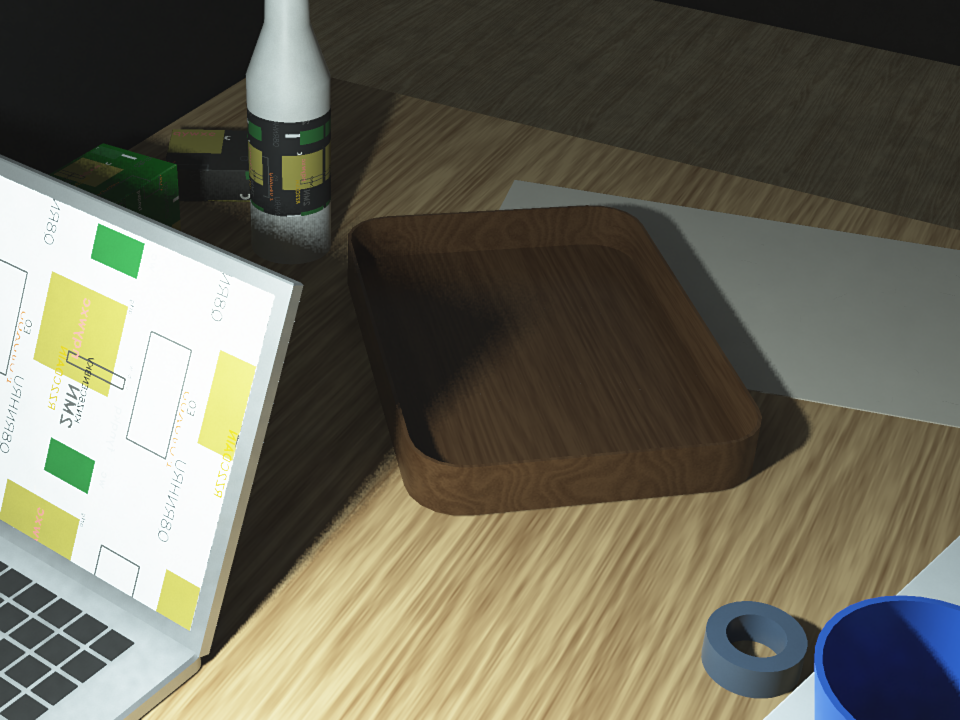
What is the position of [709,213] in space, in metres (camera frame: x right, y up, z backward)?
(0.187, 0.119, -1.222)

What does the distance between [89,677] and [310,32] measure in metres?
0.495

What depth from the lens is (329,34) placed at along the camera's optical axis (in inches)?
158.47

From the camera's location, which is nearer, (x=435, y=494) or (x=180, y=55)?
(x=435, y=494)

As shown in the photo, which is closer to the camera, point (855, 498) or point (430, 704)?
point (430, 704)

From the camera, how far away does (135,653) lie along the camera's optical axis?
2.496ft

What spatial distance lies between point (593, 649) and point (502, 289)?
366mm

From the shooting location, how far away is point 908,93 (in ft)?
12.780

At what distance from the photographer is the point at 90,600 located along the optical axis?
791 millimetres

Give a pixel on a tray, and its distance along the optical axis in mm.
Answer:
(543, 361), 1020 mm

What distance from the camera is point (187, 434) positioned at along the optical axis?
29.74 inches

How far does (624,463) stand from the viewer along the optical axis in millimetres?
887

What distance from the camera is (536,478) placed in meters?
0.879

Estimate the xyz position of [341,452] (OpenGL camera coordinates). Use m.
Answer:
(-0.086, -0.057, -0.930)

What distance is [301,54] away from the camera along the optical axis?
1.041 m

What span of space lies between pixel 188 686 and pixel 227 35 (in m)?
0.770

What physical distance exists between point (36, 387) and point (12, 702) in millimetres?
171

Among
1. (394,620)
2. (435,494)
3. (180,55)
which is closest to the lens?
(394,620)
